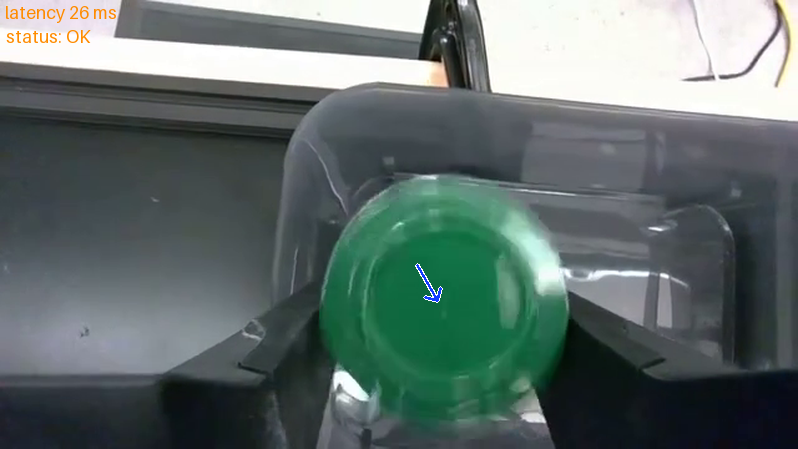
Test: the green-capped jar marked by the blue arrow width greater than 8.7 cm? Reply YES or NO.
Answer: NO.
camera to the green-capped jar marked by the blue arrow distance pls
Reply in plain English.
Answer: The camera sees the green-capped jar marked by the blue arrow at a depth of 7.3 cm.
